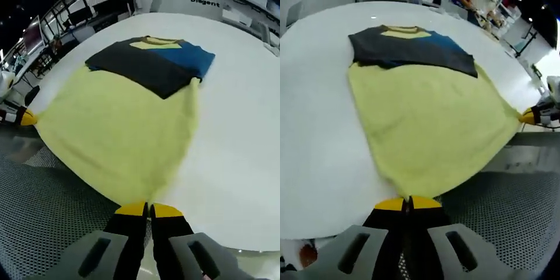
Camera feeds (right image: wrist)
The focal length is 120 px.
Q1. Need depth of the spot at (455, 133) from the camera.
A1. 0.183 metres

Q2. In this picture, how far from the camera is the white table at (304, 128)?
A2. 0.116 metres

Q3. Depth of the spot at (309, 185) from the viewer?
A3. 0.100 metres

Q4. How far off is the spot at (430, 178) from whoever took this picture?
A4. 0.141 metres

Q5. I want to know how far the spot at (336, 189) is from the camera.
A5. 0.113 metres

